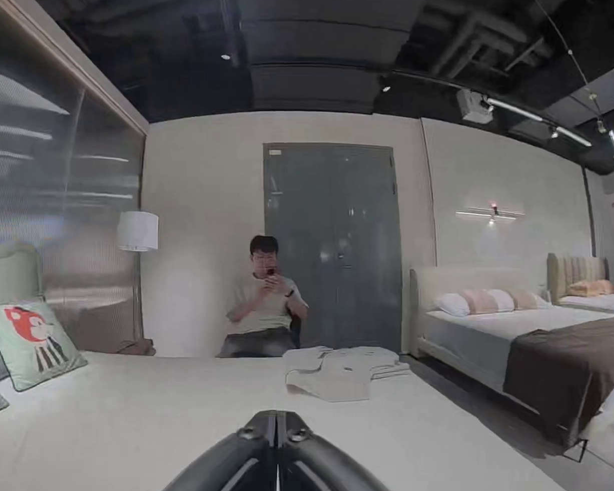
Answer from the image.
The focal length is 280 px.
Question: For the spot at (419,176) and the spot at (127,370), whose distance to the camera is larger?
Answer: the spot at (419,176)

Question: For the spot at (400,345) and the spot at (512,402), whose distance to the camera is larger?
Answer: the spot at (400,345)

Question: For the spot at (492,372) and the spot at (438,212), whose distance to the camera is larger?
Answer: the spot at (438,212)

Question: How much distance separates the camera from the spot at (380,196)?
Answer: 307 centimetres

